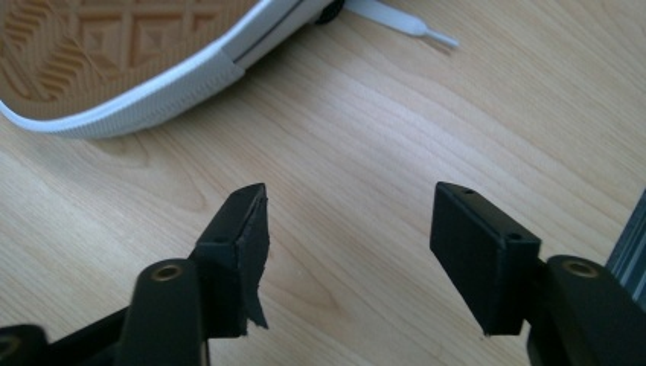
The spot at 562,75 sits 18.9cm from the camera.
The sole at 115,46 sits 12.2cm from the camera.
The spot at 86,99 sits 12.4cm from the camera.
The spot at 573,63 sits 19.1cm from the camera.
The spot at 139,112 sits 12.6cm from the camera.
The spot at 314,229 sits 16.4cm from the camera.
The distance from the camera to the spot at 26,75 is 13.1cm.
